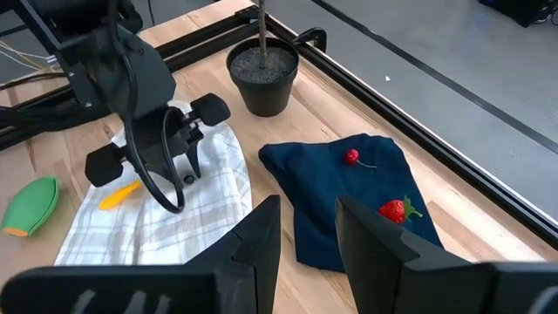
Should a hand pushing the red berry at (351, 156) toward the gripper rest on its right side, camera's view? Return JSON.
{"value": "yes"}
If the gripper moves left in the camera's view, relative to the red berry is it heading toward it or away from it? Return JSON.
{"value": "away from it"}
